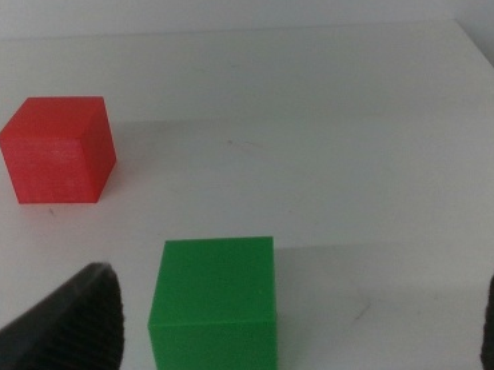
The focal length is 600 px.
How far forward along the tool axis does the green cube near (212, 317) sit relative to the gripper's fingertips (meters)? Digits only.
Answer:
0.096
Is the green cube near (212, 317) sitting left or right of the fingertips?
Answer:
left
